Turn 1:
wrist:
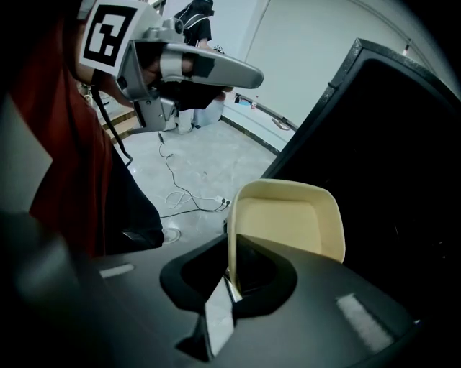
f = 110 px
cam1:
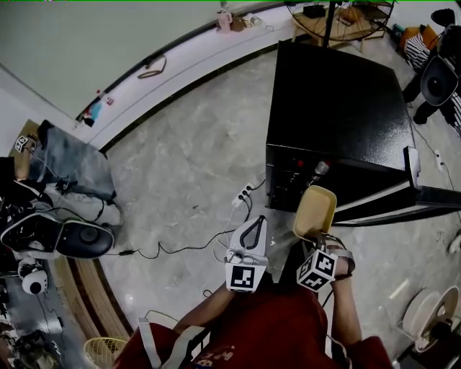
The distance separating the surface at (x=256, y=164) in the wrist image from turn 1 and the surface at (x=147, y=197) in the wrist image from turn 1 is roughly 1.19 metres.
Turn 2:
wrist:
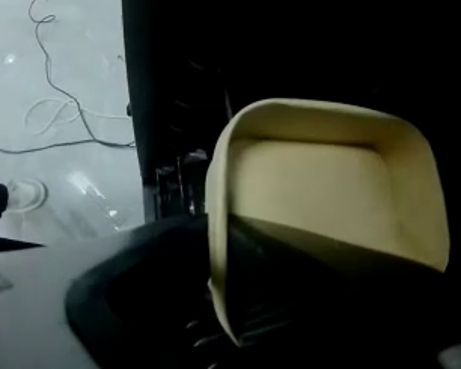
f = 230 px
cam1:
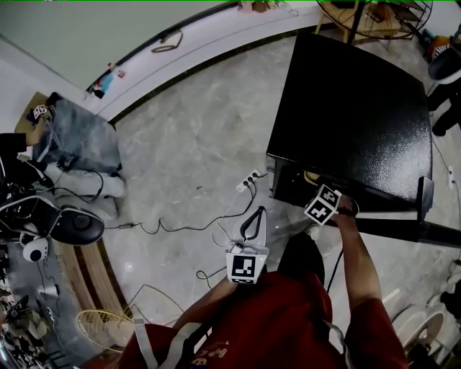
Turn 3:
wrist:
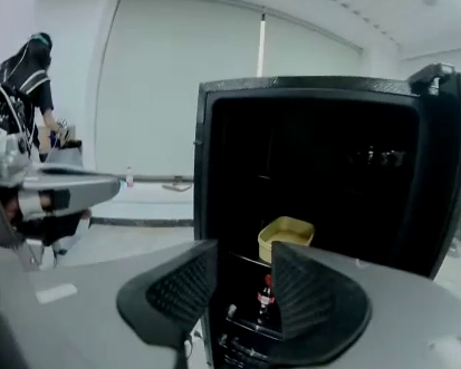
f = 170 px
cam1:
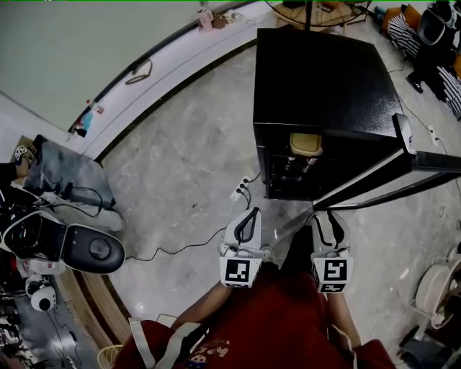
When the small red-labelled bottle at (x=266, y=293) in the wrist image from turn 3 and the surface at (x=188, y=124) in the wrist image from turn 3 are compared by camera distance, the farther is the surface at (x=188, y=124) in the wrist image from turn 3.
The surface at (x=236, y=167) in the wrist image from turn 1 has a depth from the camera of 1.19 metres.
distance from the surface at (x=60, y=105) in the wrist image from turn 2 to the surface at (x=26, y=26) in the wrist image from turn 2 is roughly 0.51 metres
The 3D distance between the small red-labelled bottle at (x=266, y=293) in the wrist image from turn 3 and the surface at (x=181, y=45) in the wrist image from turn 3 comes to 2.08 metres.
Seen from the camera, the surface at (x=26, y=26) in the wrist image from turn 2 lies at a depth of 0.62 metres.
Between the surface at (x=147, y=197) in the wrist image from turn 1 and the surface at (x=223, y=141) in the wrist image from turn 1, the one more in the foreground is the surface at (x=147, y=197) in the wrist image from turn 1.
